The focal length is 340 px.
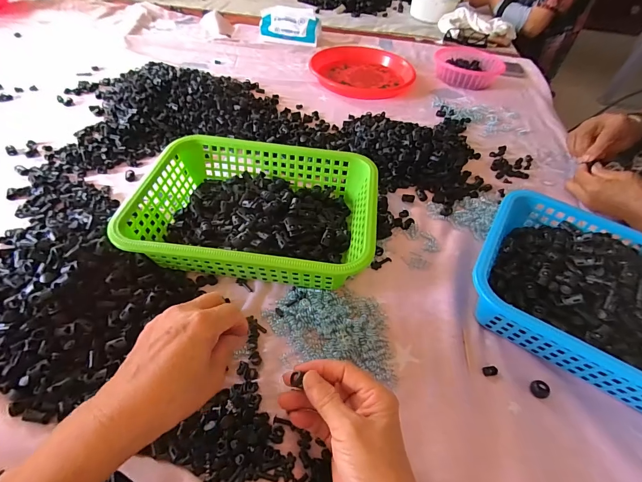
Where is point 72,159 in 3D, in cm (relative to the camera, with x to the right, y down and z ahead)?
(-40.5, -13.2, 54.8)

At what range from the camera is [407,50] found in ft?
3.199

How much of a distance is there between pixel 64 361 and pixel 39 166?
14.98 inches

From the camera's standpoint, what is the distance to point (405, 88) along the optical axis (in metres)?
0.802

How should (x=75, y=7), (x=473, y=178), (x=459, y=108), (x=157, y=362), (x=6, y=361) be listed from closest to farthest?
(x=157, y=362) → (x=6, y=361) → (x=473, y=178) → (x=459, y=108) → (x=75, y=7)

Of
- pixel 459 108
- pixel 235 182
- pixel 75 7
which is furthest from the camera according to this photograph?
pixel 75 7

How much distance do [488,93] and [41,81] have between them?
1.030 m

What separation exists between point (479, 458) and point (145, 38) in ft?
3.719

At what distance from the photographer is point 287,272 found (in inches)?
15.45

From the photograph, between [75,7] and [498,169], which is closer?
[498,169]

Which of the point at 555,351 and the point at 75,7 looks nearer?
the point at 555,351

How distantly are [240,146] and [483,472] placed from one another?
18.98 inches

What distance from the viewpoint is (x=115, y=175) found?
0.546 m

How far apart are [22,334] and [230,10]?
117.3 centimetres

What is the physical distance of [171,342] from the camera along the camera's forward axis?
0.254 meters

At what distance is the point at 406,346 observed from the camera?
0.383 m

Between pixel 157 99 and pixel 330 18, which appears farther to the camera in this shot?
pixel 330 18

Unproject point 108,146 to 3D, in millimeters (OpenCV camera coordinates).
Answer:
(-362, -160, 572)

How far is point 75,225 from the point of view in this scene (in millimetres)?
417

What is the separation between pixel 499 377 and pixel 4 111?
3.080 feet

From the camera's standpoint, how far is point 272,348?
1.227 feet

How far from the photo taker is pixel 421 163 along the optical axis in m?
0.574

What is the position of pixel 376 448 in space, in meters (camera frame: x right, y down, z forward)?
(0.039, 0.147, 0.238)
